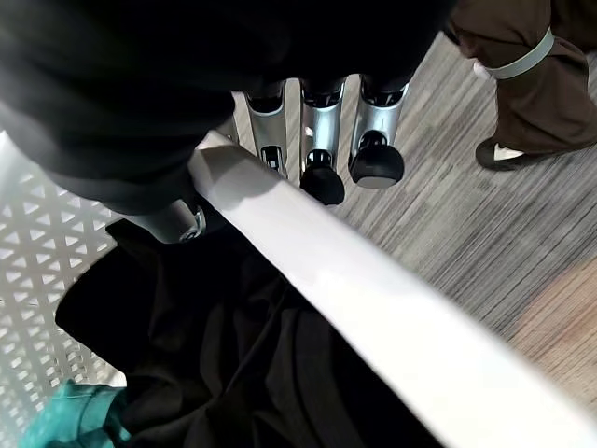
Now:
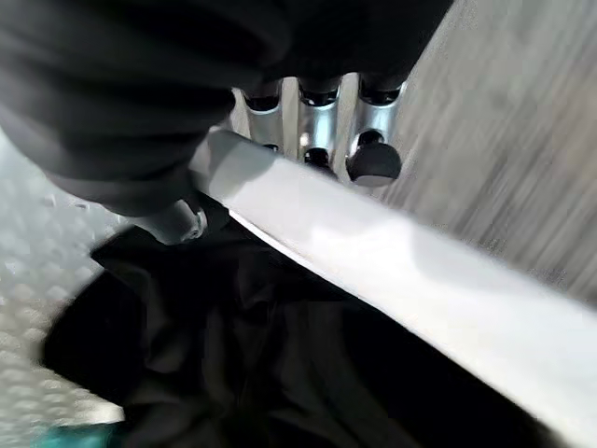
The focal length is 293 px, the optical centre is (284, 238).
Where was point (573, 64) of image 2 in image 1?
[551, 186]
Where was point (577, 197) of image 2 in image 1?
[529, 294]
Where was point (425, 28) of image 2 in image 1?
on the gripper
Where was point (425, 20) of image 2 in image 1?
on the gripper
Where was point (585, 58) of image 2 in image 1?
[562, 184]
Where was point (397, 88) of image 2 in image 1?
on the gripper
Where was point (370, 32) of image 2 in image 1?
on the gripper
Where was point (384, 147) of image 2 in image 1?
on the gripper
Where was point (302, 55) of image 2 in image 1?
on the gripper
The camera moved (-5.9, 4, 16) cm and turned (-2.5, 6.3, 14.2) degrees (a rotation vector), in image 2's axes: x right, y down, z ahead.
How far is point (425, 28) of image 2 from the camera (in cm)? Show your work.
In image 1: it moves with the camera, so can't triangulate
Depth by eye ≈ 6.8 cm
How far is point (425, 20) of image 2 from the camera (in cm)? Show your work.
In image 1: it moves with the camera, so can't triangulate
Depth by eye ≈ 6.5 cm
